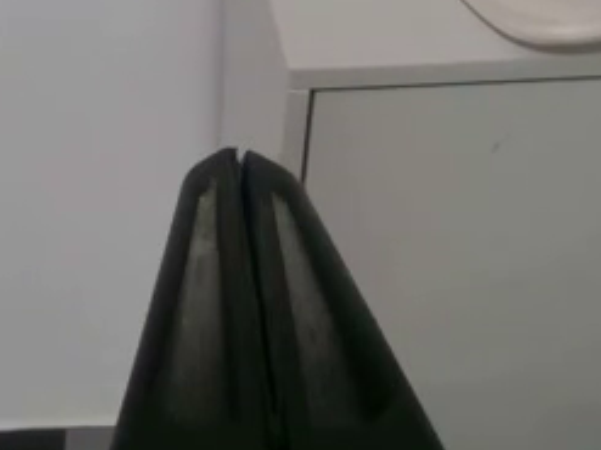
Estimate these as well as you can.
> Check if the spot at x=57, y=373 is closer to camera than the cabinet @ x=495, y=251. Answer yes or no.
No.
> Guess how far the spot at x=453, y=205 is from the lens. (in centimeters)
39.6 centimeters.
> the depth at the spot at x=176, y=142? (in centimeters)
70.7 centimeters.
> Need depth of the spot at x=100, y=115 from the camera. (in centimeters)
67.2 centimeters.
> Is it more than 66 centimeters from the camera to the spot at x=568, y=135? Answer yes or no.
No.
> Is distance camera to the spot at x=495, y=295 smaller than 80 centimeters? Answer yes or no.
Yes.
